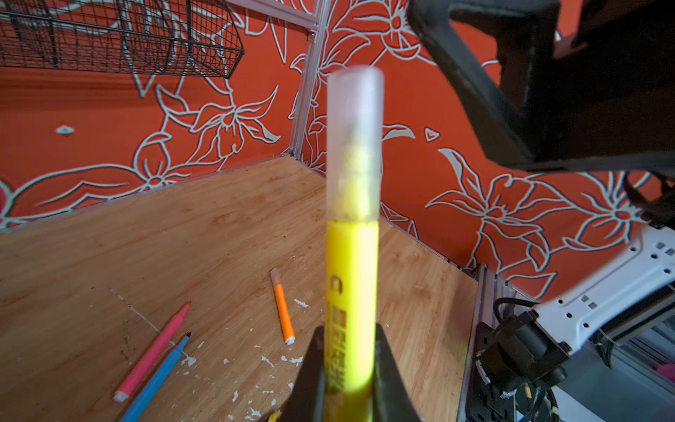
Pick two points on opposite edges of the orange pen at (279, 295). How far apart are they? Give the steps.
True size ≈ 13.3 cm
Edges: (273, 268), (291, 344)
Apparent size = √((291 − 273)² + (344 − 268)²) = 78 px
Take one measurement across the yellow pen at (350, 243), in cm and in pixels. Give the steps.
True size ≈ 1.4 cm
Edges: (326, 243), (378, 244)
Apparent size = √((378 − 326)² + (244 − 243)²) = 52 px
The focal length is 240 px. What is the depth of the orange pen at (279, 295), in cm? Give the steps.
Depth = focal length × true size / apparent size = 240 × 13.3 / 78 = 40.9 cm
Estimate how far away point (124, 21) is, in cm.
38.7
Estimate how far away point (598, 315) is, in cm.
31.2
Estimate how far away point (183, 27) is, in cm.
45.2
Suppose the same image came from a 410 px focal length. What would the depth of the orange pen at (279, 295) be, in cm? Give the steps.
Depth = focal length × true size / apparent size = 410 × 13.3 / 78 = 69.9 cm
